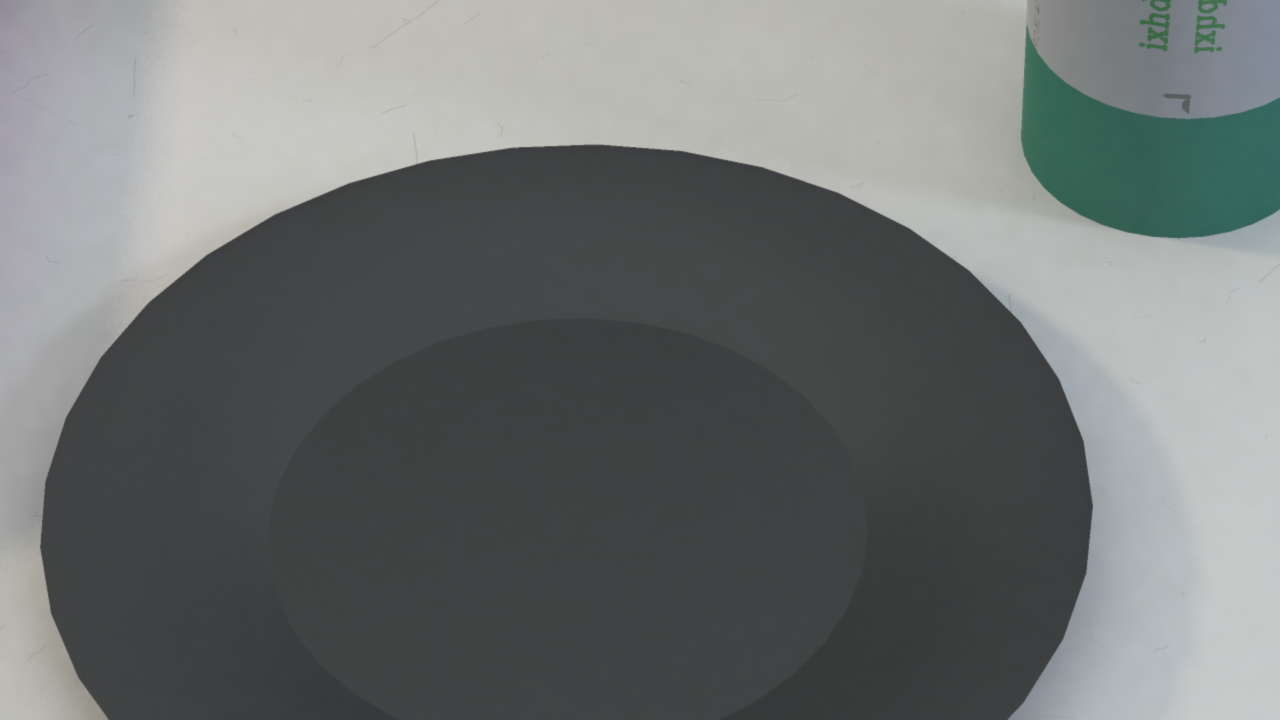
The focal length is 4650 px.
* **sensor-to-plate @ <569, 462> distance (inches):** 43.7
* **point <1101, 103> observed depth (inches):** 45.1
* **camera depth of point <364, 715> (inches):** 41.4
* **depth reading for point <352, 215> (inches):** 45.6
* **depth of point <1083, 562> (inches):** 42.1
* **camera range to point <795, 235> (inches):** 45.4
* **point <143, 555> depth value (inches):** 42.5
